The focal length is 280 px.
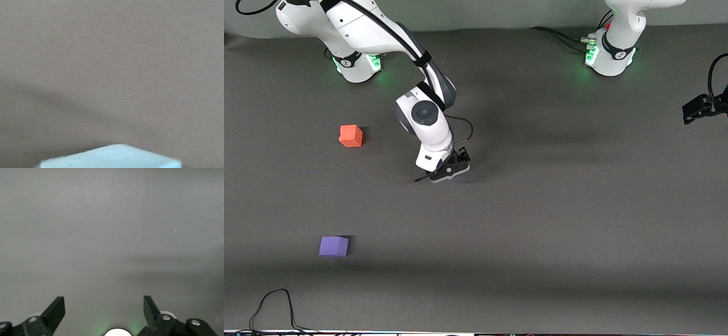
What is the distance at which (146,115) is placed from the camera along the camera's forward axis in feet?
0.634

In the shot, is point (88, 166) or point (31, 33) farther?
point (31, 33)

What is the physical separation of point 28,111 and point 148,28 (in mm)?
102

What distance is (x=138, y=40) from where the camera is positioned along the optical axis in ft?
0.625

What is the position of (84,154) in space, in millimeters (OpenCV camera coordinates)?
(-18, 46, 180)

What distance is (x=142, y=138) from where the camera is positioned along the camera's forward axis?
194mm

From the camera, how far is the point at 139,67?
191 mm

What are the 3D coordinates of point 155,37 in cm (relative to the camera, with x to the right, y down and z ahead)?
(3.0, -3.2, 19.0)

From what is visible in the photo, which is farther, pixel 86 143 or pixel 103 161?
pixel 86 143

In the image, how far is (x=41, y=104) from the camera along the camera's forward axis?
194mm

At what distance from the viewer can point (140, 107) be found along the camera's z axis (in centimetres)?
19.3

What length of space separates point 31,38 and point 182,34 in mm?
105

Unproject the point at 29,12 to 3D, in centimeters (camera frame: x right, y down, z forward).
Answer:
(-5.8, -5.0, 19.0)

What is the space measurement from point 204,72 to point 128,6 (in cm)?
7.0

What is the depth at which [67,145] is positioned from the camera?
7.68 inches

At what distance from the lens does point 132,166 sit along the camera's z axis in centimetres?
16.0

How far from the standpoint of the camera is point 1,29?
0.191 meters

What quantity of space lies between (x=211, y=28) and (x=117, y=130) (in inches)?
3.77

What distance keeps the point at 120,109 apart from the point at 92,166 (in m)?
0.047

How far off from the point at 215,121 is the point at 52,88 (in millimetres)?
116

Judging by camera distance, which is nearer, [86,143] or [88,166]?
[88,166]
